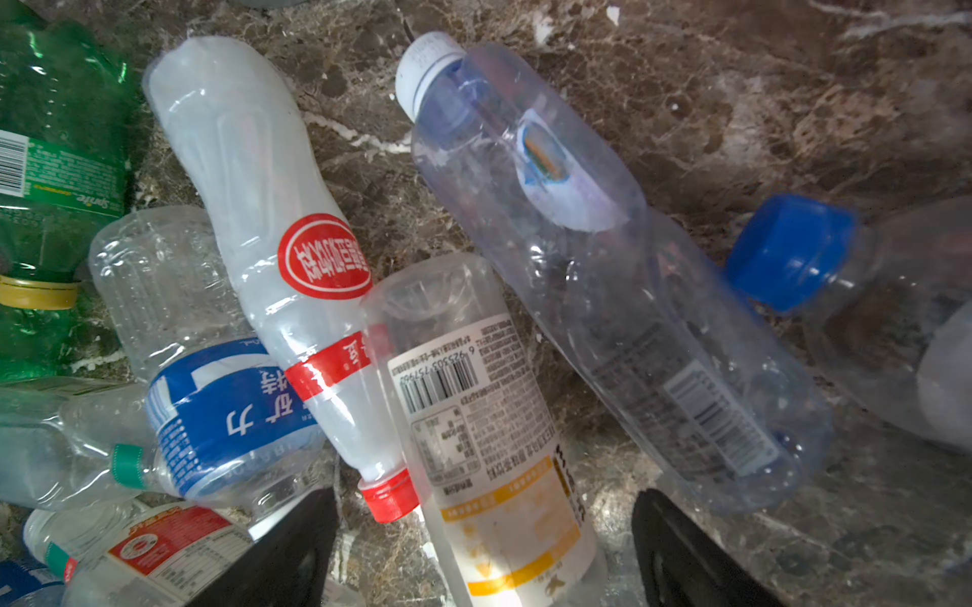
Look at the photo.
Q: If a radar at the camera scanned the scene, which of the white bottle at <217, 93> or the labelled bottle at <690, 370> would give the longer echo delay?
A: The white bottle.
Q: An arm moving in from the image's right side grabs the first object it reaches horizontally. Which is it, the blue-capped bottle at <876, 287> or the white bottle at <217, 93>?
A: The blue-capped bottle.
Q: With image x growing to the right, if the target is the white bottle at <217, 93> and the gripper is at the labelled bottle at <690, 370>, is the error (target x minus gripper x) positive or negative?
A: Negative.
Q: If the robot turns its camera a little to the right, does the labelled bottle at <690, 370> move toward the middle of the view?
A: Yes.
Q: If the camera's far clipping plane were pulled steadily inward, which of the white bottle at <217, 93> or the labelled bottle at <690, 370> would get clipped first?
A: The white bottle.
